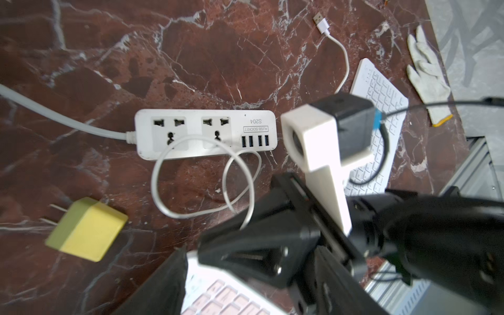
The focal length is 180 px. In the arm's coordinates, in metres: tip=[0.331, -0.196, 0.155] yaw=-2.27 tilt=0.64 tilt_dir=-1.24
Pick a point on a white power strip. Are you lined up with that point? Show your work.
White power strip: at (245, 129)
Where the gripper would land if lowered straight down: (232, 233)
Offset right in the picture ≈ 0.036 m
Offset up in the picture ≈ 0.089 m
Picture right, in the arm's axes = (cos(yaw), sin(yaw)) = (cos(-2.27), sin(-2.27)) = (-0.644, -0.765)
Picture up, in the arm's axes = (-sin(yaw), cos(yaw)) = (0.765, -0.644)
Move = offset right · picture right + offset up · picture up = 0.036 · (-0.644, -0.765) + 0.089 · (0.765, -0.644) = (0.045, -0.085) m
New position = tip + move = (0.331, -0.196) + (0.045, -0.085) = (0.376, -0.281) m
Distance to move = √(0.045² + (-0.085)²) = 0.096 m
Lined up (within 0.02 m)? 0.096 ≥ 0.02, so no
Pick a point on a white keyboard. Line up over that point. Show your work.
White keyboard: at (371, 87)
Where the gripper would land if lowered straight down: (232, 233)
Offset right in the picture ≈ 0.301 m
Offset up in the picture ≈ 0.193 m
Picture right, in the arm's axes = (cos(yaw), sin(yaw)) = (cos(-2.27), sin(-2.27)) = (-0.644, -0.765)
Picture up, in the arm's axes = (-sin(yaw), cos(yaw)) = (0.765, -0.644)
Move = offset right · picture right + offset up · picture up = 0.301 · (-0.644, -0.765) + 0.193 · (0.765, -0.644) = (-0.046, -0.355) m
New position = tip + move = (0.331, -0.196) + (-0.046, -0.355) = (0.285, -0.551) m
Distance to move = √((-0.046)² + (-0.355)²) = 0.358 m
Lined up before moving (within 0.02 m)? 0.358 ≥ 0.02, so no
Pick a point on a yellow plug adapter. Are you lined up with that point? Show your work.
Yellow plug adapter: at (84, 233)
Where the gripper would land if lowered straight down: (232, 233)
Offset right in the picture ≈ -0.117 m
Offset up in the picture ≈ -0.011 m
Picture right, in the arm's axes = (cos(yaw), sin(yaw)) = (cos(-2.27), sin(-2.27)) = (-0.644, -0.765)
Picture up, in the arm's axes = (-sin(yaw), cos(yaw)) = (0.765, -0.644)
Move = offset right · picture right + offset up · picture up = -0.117 · (-0.644, -0.765) + (-0.011) · (0.765, -0.644) = (0.067, 0.097) m
New position = tip + move = (0.331, -0.196) + (0.067, 0.097) = (0.398, -0.099) m
Distance to move = √(0.067² + 0.097²) = 0.118 m
Lined up (within 0.02 m)? 0.118 ≥ 0.02, so no
